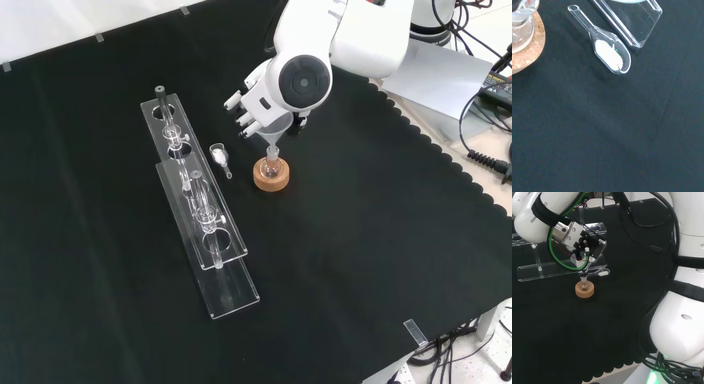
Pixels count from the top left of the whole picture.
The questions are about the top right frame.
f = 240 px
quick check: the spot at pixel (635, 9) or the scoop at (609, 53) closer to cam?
That would be the scoop at (609, 53).
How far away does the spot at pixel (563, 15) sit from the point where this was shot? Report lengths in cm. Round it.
I'd estimate 29cm.
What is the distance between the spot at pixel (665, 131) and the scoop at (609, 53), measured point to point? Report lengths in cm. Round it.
Just about 15cm.
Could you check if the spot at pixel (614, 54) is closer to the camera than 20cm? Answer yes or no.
no
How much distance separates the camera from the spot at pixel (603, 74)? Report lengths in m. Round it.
0.32m or so.
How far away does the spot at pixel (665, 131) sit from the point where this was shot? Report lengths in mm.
Around 375mm.
